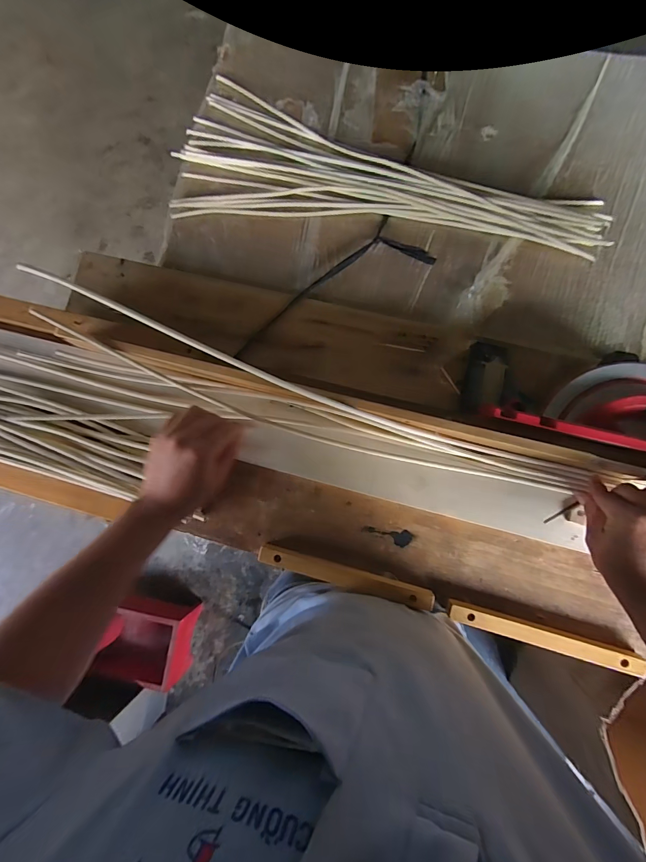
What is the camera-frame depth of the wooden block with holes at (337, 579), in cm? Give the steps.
Edges: (258, 552), (435, 604)
Real size parallel to the image plane ≈ 23.3 cm
Size in the image = √((435 - 258)² + (604 - 552)²) = 184 px
Focal length ≈ 370 px
Distance from the camera = focal length · real size / size in the image = 370 · 23.3 / 184 = 46.9 cm
